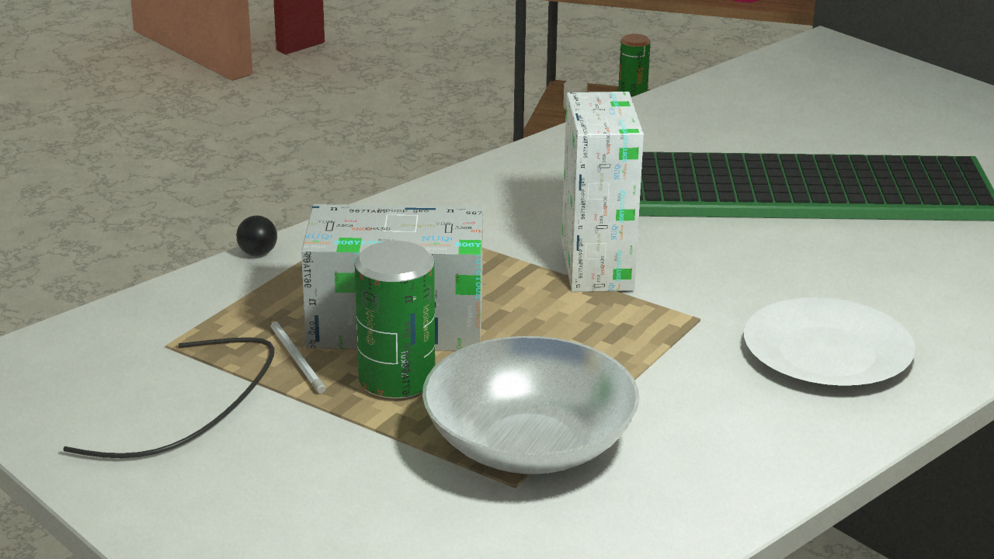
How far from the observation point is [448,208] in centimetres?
155.8

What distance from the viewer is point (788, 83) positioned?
208.0 centimetres

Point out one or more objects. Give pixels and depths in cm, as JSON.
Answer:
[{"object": "bowl", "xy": [530, 402], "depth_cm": 145.1}, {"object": "can", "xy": [394, 318], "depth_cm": 142.0}]

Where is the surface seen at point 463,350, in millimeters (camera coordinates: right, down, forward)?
(-28, 59, 1443)

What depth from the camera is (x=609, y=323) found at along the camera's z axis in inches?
62.14

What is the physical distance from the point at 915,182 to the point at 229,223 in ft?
5.96

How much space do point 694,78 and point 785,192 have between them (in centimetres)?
34.7

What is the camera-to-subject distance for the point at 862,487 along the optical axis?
4.510 ft

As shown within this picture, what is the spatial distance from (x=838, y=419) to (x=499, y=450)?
1.033 feet

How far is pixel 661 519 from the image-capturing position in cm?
132.8

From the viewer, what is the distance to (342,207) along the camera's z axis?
61.31 inches

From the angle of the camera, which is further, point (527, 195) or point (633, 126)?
point (527, 195)

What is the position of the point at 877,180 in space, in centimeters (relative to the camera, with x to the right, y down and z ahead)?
(40.0, -10.4, 181.9)

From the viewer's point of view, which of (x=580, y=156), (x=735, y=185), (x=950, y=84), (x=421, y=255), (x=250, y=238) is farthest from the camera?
(x=950, y=84)

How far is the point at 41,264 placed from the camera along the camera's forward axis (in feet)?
10.51

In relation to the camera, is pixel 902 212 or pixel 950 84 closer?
pixel 902 212

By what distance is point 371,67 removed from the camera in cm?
404.7

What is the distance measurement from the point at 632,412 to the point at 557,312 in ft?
0.81
